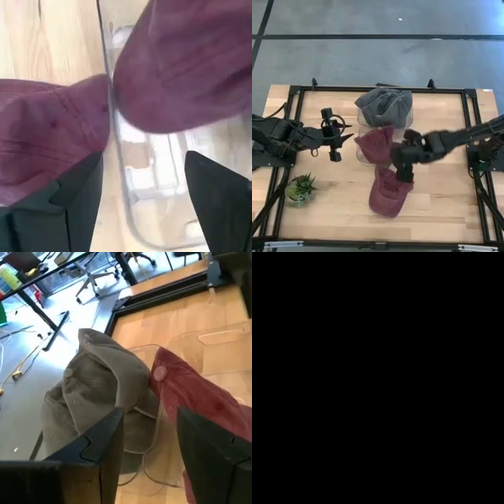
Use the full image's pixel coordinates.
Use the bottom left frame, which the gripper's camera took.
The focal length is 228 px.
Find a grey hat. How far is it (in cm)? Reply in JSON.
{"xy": [97, 400], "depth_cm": 31.9}
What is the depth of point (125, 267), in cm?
199.6
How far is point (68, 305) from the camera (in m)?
3.563
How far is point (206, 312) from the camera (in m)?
0.567
